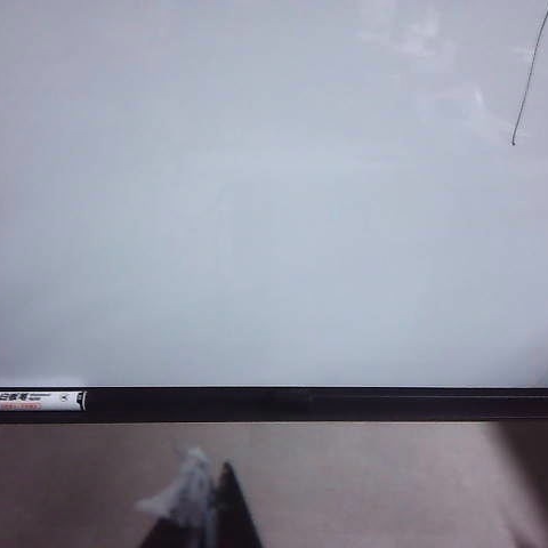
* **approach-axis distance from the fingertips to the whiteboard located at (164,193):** 29 cm.
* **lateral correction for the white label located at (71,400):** Left.
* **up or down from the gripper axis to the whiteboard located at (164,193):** Down.
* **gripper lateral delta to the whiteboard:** 6 cm to the left.
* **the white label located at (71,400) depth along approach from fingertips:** 25 cm.
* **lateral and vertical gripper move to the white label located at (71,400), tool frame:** 15 cm to the left and 21 cm down.
